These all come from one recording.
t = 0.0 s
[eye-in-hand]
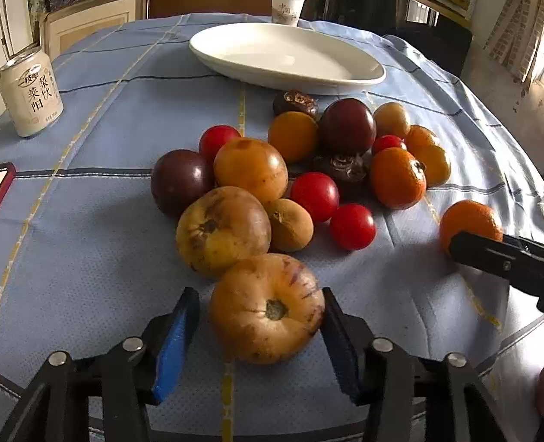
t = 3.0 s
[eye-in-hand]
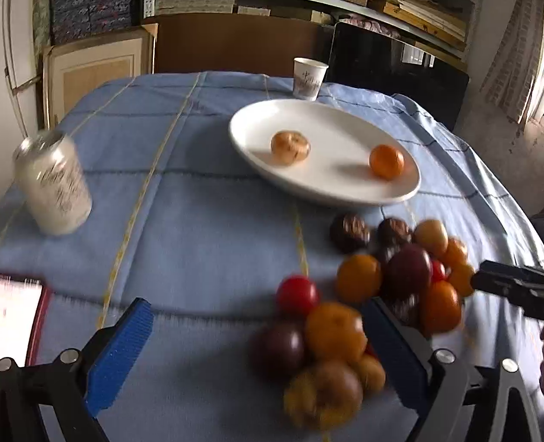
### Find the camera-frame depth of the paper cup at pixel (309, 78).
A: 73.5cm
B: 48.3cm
B

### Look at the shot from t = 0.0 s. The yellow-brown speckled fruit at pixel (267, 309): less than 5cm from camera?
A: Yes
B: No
B

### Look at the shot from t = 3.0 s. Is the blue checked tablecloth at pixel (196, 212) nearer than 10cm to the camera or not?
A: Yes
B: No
B

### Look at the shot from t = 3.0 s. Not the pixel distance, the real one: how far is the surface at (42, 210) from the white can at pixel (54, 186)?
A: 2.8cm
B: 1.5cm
A

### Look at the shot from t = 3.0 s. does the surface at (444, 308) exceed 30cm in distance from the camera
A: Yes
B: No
B

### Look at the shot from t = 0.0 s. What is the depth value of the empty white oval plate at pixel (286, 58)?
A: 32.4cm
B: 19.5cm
A

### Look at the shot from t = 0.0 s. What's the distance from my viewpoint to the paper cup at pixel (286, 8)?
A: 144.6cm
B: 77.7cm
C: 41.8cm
C

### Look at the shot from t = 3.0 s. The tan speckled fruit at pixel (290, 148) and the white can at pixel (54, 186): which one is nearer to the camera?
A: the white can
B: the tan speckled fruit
A

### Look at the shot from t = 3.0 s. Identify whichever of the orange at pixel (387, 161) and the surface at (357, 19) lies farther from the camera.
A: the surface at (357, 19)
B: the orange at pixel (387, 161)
A

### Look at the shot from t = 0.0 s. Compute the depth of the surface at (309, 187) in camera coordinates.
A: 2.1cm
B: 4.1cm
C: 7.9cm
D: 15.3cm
D

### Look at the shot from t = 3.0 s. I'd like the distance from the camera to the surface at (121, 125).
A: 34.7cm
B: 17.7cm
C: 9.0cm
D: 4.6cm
A

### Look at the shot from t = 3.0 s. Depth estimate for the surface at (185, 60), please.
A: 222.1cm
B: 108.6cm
B

